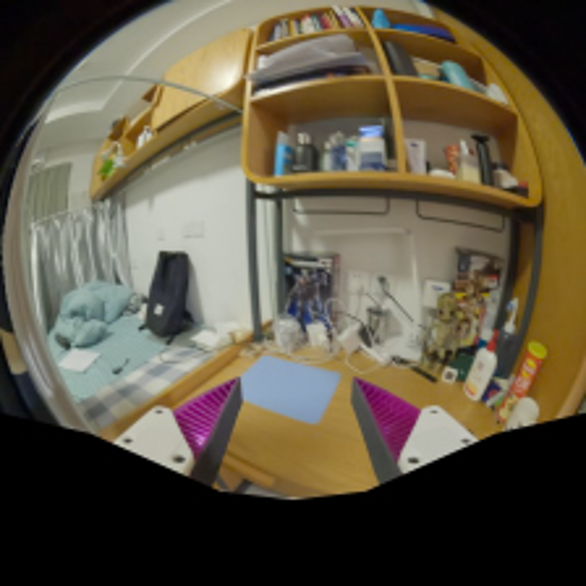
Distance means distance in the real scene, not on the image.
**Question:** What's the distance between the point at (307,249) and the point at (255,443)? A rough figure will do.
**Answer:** 68 cm

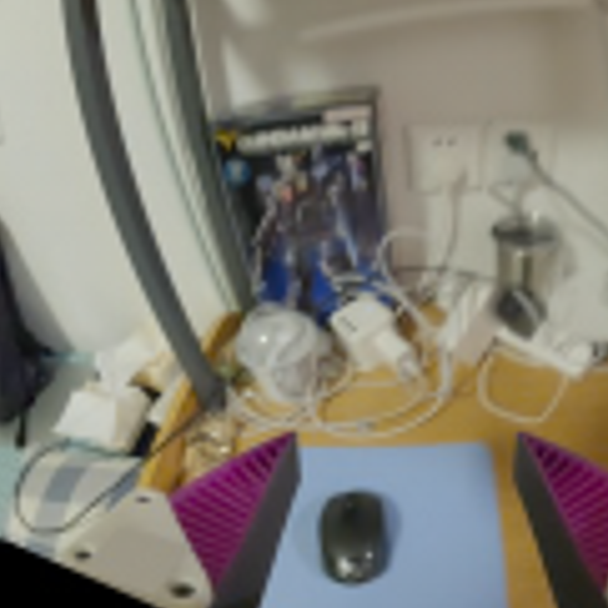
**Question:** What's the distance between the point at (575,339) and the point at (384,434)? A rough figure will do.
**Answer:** 24 cm

